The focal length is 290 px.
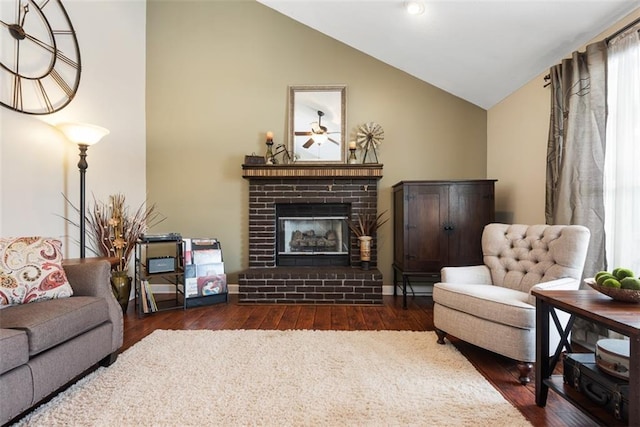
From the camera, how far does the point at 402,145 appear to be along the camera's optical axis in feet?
11.8

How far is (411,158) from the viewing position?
361 centimetres

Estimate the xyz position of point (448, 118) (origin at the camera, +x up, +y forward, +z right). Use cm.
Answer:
(119, 358, 161)

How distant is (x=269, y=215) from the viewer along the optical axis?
3.57 meters

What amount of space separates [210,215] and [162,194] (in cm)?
67

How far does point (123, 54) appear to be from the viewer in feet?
10.8

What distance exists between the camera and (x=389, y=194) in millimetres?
3613

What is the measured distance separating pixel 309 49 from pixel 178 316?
342cm

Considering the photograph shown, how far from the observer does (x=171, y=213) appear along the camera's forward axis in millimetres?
3643

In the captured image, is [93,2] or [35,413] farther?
[93,2]

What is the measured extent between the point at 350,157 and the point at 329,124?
0.51m

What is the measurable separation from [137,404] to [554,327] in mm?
2455

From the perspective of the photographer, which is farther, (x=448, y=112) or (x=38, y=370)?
(x=448, y=112)

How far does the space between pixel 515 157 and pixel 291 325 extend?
2893mm

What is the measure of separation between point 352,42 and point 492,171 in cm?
232

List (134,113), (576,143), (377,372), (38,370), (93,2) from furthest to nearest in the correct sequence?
(134,113) → (93,2) → (576,143) → (377,372) → (38,370)

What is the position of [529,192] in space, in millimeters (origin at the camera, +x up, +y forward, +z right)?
(210, 2855, 2096)

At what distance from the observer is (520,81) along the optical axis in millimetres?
2916

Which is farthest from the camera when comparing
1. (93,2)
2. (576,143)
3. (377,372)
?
(93,2)

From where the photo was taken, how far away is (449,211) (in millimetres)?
3037

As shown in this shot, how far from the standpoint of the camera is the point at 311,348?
208 centimetres

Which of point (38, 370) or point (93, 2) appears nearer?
point (38, 370)

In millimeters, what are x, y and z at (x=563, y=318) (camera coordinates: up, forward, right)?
(-677, 1840, 1570)
